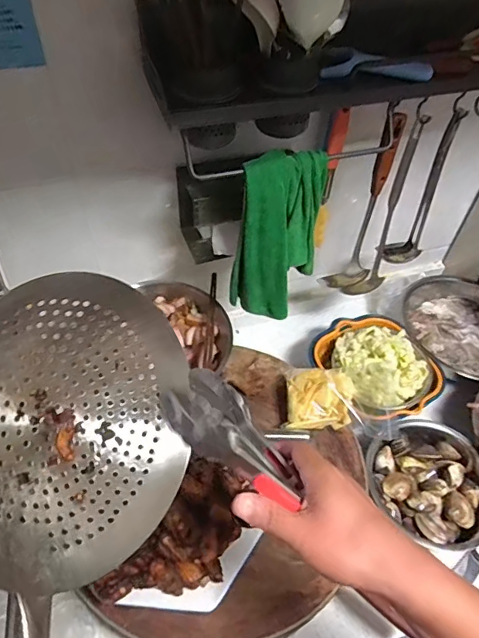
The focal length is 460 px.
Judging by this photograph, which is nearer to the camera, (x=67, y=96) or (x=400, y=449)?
(x=67, y=96)

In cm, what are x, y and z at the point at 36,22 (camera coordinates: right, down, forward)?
(-21.6, -31.6, 49.4)

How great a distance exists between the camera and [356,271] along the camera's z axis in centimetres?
80.5

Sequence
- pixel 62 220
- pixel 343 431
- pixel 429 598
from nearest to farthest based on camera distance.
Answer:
pixel 429 598
pixel 62 220
pixel 343 431

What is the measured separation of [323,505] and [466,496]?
18.66 inches

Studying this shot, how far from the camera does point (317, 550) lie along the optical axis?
1.152 ft

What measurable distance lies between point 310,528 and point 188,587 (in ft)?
1.000

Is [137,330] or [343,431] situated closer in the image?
[137,330]

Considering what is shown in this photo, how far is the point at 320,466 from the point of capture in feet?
1.319

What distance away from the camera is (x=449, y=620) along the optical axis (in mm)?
325

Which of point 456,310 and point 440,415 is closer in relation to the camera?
point 440,415

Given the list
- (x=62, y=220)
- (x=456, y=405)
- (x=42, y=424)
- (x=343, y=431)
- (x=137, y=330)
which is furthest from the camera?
(x=456, y=405)

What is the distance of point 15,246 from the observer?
668 mm

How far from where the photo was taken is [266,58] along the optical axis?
0.521 meters

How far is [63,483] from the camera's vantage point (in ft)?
1.556

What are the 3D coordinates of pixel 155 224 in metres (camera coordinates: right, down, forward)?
(-0.133, -0.150, 0.736)

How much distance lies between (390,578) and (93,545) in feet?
0.912

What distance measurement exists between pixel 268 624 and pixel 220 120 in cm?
61.6

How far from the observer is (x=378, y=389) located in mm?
776

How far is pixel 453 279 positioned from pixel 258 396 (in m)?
0.541

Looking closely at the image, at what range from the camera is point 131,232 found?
0.733m

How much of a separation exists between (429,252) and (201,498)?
0.791 metres

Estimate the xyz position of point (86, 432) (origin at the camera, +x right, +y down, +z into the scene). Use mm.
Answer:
(-167, 123, 505)
